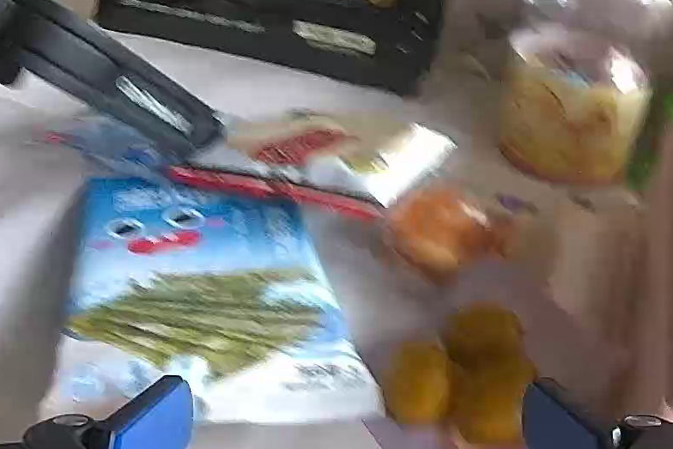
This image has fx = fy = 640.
Would the blue-white seaweed snack packet seen at <207, 288> sit on the left once the photo is rotated through 180 degrees?
No
Which side edge, left or right, would the blue-white seaweed snack packet seen at <207, 288> leave the frame through if it took the longest horizontal path out?
Right
